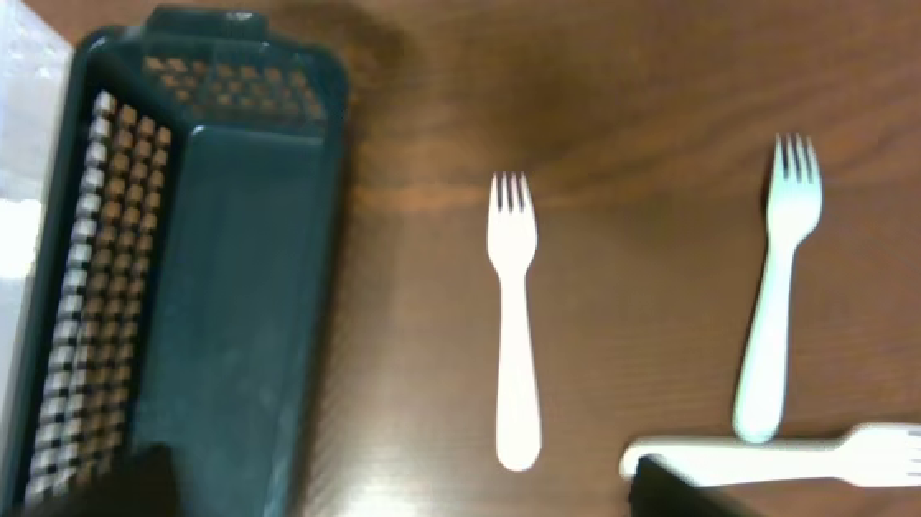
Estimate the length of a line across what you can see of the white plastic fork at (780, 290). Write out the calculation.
Actual size ≈ 15.9 cm
Edge pixels: (756, 441), (804, 142)
Size in the image = sqrt((804 - 756)^2 + (441 - 142)^2) = 303 px
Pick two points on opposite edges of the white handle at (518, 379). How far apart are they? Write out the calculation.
Actual size ≈ 10.6 cm
Edge pixels: (518, 275), (518, 470)
Size in the image = 470 - 275 = 195 px
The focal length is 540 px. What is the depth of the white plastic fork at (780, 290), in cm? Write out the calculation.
Depth = focal length * actual size / size in the image = 540 * 15.9 / 303 = 28.3 cm
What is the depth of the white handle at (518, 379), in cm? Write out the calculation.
Depth = focal length * actual size / size in the image = 540 * 10.6 / 195 = 29.4 cm
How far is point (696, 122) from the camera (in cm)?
28.8
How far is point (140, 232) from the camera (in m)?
0.295
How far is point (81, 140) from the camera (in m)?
0.240
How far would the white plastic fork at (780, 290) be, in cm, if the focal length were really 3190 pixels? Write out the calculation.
Depth = focal length * actual size / size in the image = 3190 * 15.9 / 303 = 167.4 cm
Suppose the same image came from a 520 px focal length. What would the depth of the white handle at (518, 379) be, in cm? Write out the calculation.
Depth = focal length * actual size / size in the image = 520 * 10.6 / 195 = 28.3 cm
